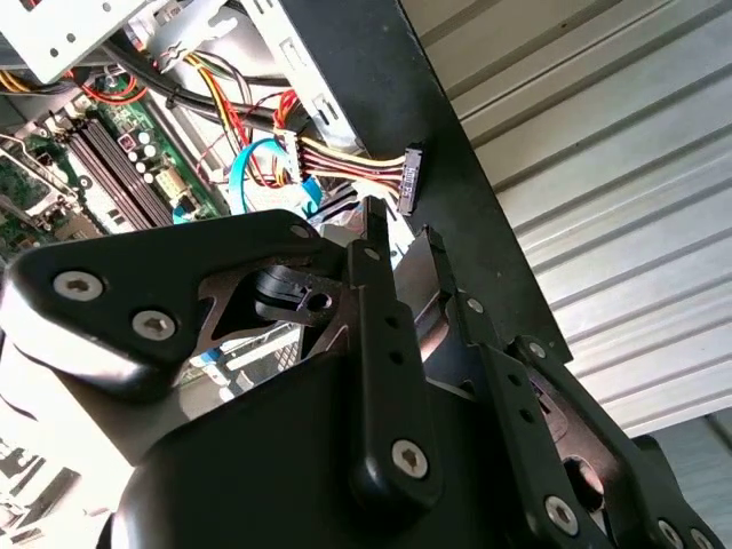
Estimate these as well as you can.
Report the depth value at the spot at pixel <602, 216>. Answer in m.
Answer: 0.353 meters.
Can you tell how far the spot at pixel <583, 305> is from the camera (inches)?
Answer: 15.3 inches.
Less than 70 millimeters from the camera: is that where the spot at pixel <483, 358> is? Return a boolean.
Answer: False
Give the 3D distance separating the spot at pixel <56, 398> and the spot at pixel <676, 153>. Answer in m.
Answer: 0.393 meters.
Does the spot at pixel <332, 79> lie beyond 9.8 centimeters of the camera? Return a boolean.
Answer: True
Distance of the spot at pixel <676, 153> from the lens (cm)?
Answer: 32.8 centimeters.
